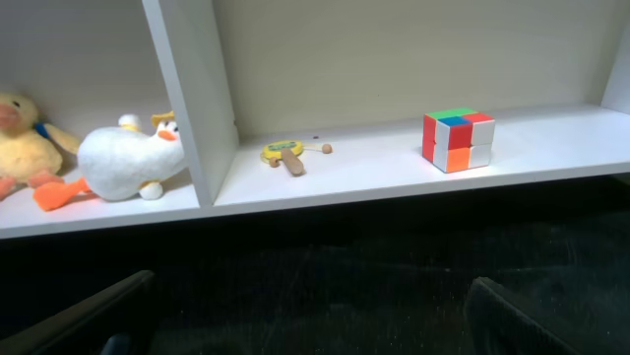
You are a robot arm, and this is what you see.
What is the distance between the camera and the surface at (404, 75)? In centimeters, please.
Somewhere near 44.8 centimetres.
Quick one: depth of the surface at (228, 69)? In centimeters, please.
Around 43.4 centimetres.
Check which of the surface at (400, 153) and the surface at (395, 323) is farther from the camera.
The surface at (400, 153) is further.
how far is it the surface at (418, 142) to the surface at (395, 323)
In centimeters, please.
They're about 22.3 centimetres apart.
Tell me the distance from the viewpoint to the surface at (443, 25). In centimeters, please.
It's roughly 42.3 centimetres from the lens.
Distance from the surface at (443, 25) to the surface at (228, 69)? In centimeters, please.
It's about 29.1 centimetres.
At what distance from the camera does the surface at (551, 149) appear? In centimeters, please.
It's 35.2 centimetres away.
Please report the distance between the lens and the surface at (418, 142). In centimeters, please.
About 40.3 centimetres from the camera.
